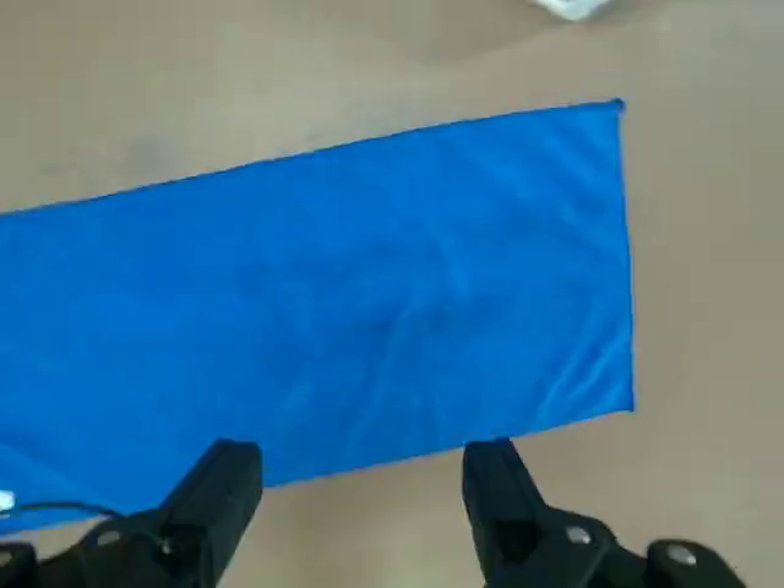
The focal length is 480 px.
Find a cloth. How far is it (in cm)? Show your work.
Location: (398, 297)
Edge pixels: (283, 159), (346, 470)
Size in the image = √((346 - 283)² + (470 - 159)²) = 317 px
Actual size ≈ 34.2 cm
Distance = focal length × actual size / size in the image = 480 × 34.2 / 317 = 51.8 cm
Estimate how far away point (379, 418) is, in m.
0.523
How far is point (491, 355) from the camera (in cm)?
51.4
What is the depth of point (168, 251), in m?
0.460
